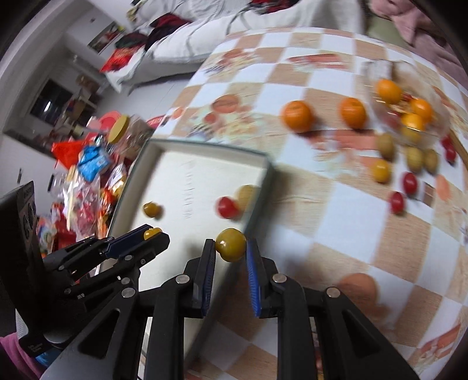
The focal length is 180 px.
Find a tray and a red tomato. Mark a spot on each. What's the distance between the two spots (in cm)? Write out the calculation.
Tray: pixel (184, 176), depth ≈ 24.1 cm
Red tomato: pixel (226, 206), depth ≈ 17.8 cm
Offset in the image plane ≈ 7.1 cm
Depth offset = 24.1 − 17.8 = 6.3 cm
Total distance = √(offset in the image plane² + depth offset²) = √(7.1² + 6.3²) = 9.5 cm
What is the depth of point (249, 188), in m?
0.17
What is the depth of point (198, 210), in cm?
21.4
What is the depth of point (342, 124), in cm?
16.7
